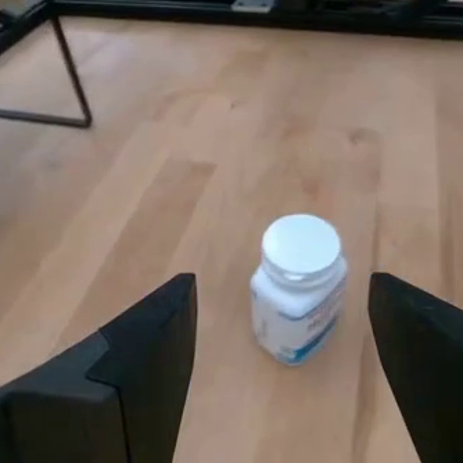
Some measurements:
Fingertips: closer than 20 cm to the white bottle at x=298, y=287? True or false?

True

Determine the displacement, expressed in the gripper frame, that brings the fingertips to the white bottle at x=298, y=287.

Right 1.8 cm, then down 5.1 cm, then forward 9.7 cm

